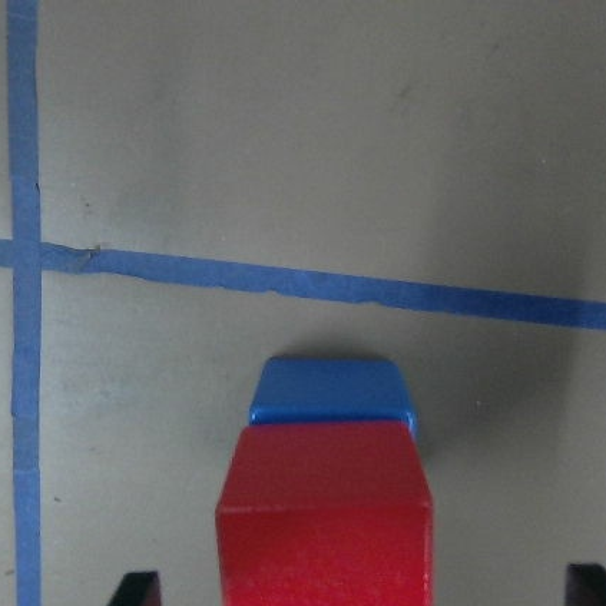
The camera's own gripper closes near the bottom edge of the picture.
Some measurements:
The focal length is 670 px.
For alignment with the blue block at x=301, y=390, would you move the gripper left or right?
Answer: left
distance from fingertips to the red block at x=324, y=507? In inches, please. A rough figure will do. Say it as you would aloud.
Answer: one inch
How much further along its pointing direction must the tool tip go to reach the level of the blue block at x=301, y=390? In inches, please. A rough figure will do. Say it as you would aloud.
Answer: two inches
